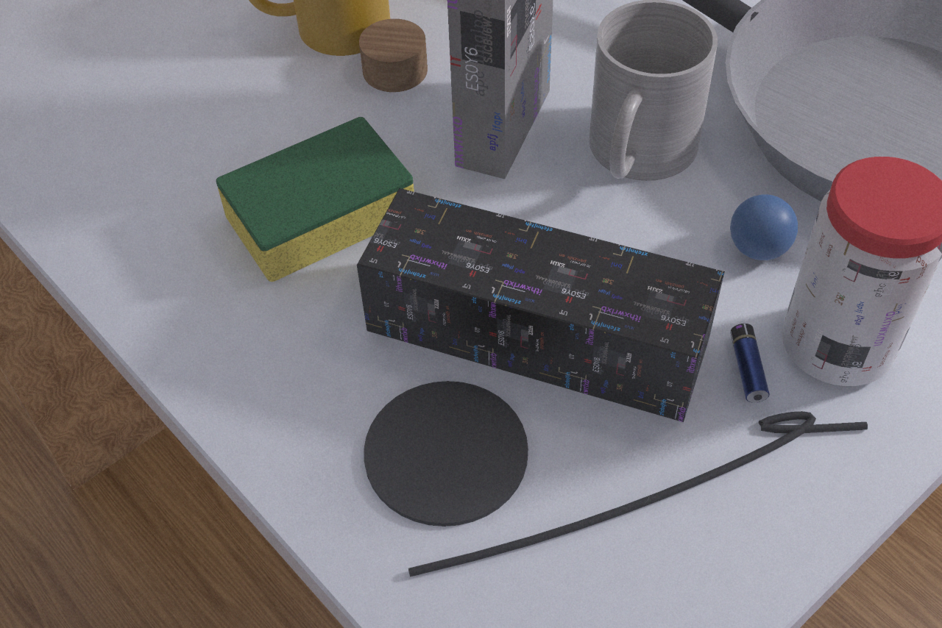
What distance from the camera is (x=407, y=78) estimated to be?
2.880 ft

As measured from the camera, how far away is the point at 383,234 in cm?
71.0

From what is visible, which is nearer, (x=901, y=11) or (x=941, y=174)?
(x=941, y=174)

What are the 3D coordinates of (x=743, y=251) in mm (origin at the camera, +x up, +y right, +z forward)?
(41, 176, 762)

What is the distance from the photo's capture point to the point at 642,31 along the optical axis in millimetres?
814

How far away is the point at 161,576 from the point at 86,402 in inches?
9.75

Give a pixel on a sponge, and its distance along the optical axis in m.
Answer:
[313,197], 0.769 m

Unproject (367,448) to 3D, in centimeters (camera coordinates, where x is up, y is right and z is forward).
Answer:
(-7.9, -6.1, 69.1)

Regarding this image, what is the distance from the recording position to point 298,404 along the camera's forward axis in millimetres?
716

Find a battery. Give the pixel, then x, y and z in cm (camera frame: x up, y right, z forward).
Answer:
(749, 363), at (-3.0, 16.8, 71.0)

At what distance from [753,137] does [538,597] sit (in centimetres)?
38.0

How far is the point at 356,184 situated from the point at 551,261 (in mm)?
158

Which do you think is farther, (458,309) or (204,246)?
(204,246)

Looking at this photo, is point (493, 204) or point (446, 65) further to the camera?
point (446, 65)

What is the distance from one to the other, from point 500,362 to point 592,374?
6.0cm

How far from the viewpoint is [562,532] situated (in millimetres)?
655

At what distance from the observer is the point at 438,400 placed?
2.332ft

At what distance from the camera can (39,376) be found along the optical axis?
56.68 inches

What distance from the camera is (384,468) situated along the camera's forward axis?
2.241 ft
